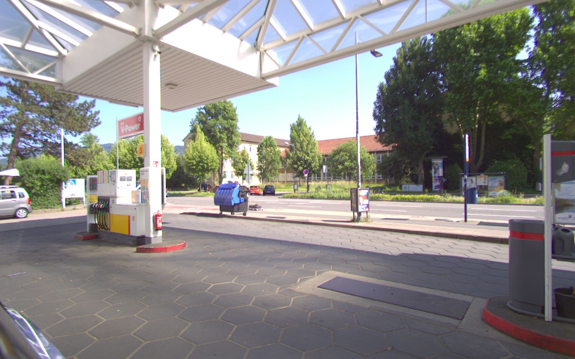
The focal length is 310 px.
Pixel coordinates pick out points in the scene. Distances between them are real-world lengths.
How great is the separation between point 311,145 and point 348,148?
1978cm

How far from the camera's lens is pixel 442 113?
39.8 m

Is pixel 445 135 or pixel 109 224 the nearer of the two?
pixel 109 224

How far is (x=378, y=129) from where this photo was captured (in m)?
41.4

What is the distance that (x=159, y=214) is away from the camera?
749cm

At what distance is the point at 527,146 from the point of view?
38870 millimetres

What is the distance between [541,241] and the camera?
733 centimetres

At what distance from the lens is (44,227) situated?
494 inches

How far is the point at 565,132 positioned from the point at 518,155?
266 inches

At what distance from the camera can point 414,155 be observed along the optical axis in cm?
3979

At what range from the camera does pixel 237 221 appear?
12.8m

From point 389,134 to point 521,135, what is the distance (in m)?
16.8

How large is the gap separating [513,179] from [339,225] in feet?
106

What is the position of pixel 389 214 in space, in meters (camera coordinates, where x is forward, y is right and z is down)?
(16.28, 5.26, 1.77)

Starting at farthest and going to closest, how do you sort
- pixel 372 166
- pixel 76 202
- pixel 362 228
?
pixel 372 166 → pixel 76 202 → pixel 362 228

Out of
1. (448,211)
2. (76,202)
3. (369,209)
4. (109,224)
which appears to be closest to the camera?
(109,224)

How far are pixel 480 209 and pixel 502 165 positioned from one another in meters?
20.1

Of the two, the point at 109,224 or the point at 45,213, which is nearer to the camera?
the point at 109,224

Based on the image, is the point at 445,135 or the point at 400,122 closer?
the point at 400,122

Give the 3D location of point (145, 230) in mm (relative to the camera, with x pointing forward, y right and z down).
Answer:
(7786, -3546, 1240)

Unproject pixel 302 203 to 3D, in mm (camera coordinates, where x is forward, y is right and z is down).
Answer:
(25968, 1223, 1981)

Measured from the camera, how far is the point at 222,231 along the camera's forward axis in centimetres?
1010

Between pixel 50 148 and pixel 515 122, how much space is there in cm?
5281
